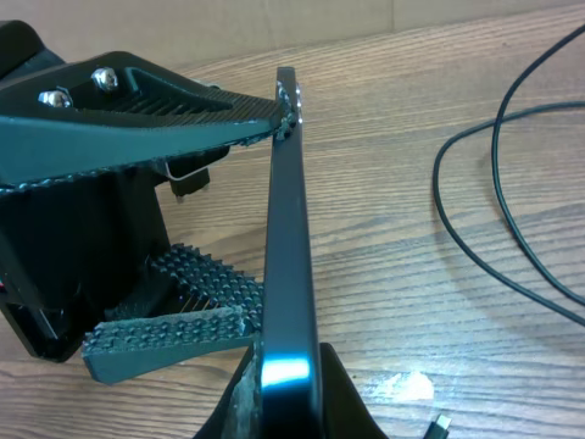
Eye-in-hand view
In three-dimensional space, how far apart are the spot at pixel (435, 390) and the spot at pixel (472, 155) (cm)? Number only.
21
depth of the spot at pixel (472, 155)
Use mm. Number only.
358
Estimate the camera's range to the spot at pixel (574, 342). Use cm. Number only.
27
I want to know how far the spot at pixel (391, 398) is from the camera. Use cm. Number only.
28
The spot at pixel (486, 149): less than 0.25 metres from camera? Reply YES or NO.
NO
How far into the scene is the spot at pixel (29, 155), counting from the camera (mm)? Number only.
102
